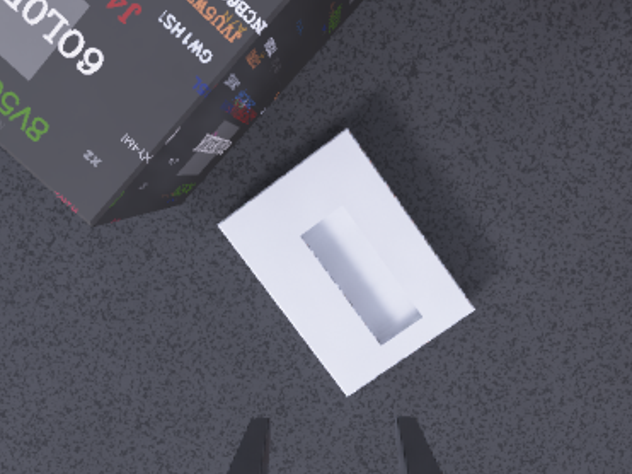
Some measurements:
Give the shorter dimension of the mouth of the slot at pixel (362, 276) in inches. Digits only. 0.6
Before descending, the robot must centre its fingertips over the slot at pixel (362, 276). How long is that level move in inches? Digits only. 0.9
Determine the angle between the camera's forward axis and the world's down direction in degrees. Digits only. 7
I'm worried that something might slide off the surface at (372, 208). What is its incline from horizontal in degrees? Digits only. 0
